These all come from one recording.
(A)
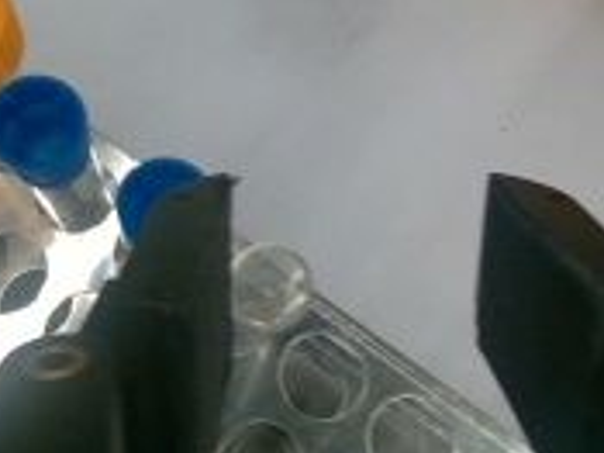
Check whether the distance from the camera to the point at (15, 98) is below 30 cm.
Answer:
Yes.
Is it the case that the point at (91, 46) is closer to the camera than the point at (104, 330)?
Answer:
No.
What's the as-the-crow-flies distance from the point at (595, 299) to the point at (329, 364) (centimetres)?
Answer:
9.7 cm.
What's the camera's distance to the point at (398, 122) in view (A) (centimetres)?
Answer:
26.9 cm.
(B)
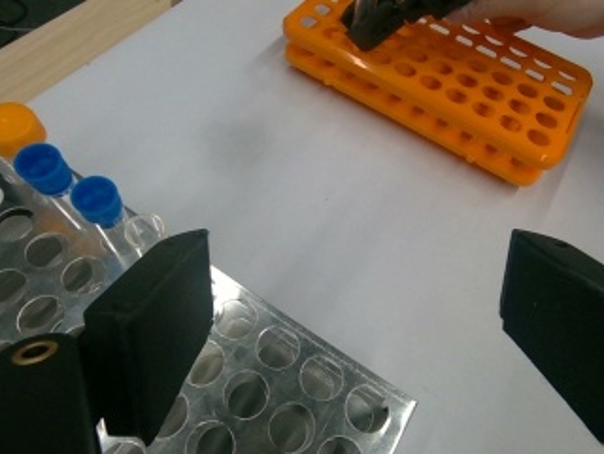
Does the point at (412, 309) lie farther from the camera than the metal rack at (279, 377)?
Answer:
Yes.
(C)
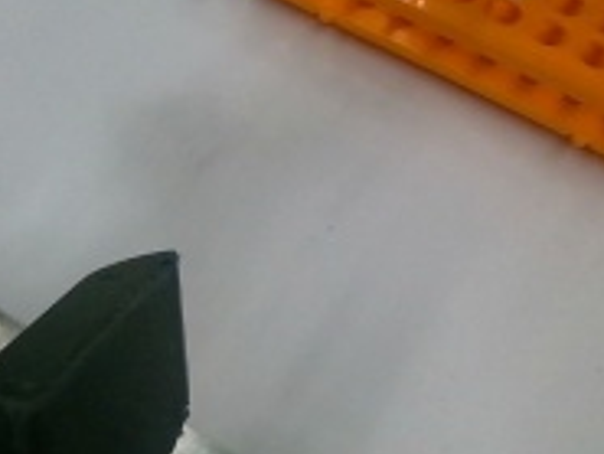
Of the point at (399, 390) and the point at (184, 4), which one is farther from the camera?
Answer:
The point at (184, 4).
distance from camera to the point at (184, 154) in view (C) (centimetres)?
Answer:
32.6 cm.
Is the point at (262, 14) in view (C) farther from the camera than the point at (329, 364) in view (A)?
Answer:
Yes.
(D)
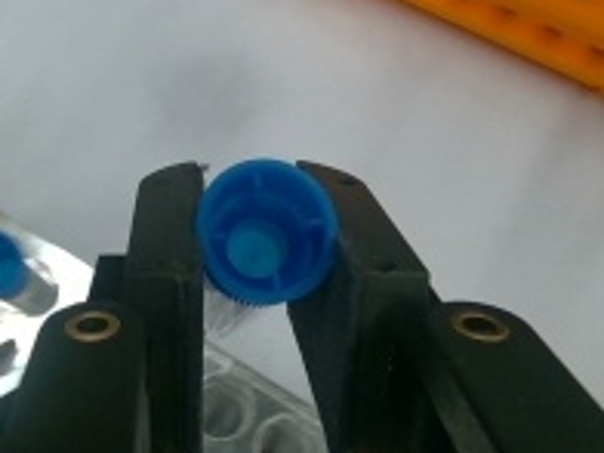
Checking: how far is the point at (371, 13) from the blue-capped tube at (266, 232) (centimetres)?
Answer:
28.8 cm.
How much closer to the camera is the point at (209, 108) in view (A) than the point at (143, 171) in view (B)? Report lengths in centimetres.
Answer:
4.7 cm.
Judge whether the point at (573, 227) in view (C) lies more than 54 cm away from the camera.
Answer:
No.
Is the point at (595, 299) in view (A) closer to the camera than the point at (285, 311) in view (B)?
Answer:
Yes.
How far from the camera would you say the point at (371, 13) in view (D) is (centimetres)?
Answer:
34.9 cm.
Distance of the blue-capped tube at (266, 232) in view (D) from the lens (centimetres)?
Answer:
8.5 cm.
